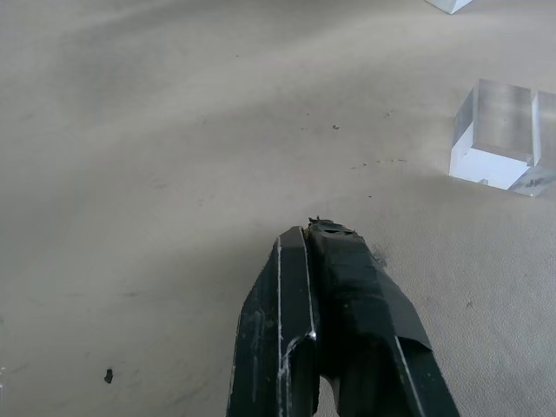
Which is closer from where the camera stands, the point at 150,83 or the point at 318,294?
the point at 318,294

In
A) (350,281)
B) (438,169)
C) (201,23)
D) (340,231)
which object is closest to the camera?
(350,281)

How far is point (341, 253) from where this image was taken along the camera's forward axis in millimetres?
78

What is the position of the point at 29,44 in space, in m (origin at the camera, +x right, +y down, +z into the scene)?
(-0.102, -0.069, 0.142)

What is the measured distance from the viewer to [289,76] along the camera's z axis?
0.440ft

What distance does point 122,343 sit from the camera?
9.0 cm

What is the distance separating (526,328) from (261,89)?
11.3cm

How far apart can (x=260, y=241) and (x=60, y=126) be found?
8.6 cm

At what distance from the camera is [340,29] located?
146 mm

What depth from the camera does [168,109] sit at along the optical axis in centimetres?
12.6

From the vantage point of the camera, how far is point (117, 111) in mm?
126

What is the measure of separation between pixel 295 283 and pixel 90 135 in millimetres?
97

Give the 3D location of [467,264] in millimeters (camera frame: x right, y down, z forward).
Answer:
(56, 16, 98)

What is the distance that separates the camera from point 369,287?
0.065 meters

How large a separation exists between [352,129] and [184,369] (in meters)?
0.093

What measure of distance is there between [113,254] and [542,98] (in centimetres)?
14.6

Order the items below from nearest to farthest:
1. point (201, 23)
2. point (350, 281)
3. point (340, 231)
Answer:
point (350, 281), point (340, 231), point (201, 23)

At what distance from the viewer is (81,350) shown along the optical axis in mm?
89

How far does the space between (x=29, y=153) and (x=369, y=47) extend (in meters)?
0.136

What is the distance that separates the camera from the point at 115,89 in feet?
0.428

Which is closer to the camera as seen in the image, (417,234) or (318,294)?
(318,294)

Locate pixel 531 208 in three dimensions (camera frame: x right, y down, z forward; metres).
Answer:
(0.082, 0.000, 0.107)

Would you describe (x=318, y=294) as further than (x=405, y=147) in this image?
No
